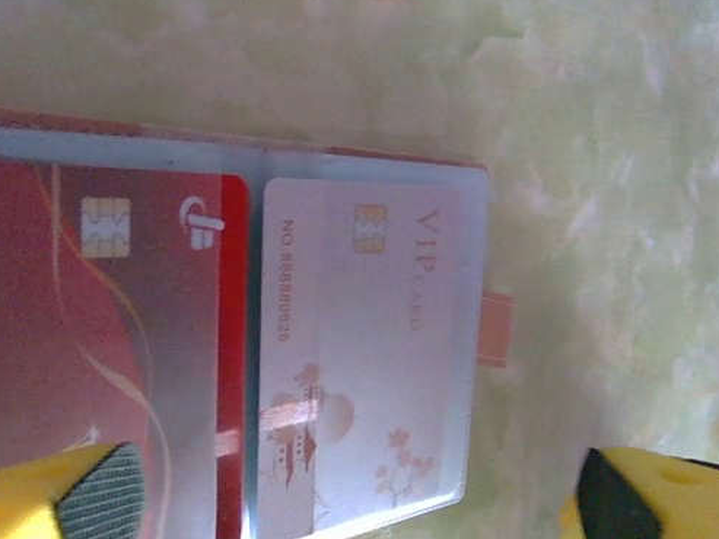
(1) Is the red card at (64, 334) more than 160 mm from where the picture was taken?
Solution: No
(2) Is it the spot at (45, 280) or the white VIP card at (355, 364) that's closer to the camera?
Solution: Going with the spot at (45, 280).
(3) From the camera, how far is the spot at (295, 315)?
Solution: It's about 128 mm away.
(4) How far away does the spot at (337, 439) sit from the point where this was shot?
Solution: 138 mm.
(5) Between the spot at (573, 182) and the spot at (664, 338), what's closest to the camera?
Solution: Looks like the spot at (573, 182).
